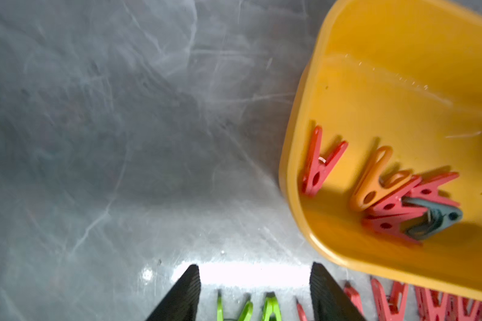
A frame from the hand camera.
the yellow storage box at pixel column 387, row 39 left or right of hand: right
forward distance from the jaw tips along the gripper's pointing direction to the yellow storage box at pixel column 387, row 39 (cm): 11.2
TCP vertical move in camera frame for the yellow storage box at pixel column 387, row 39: up
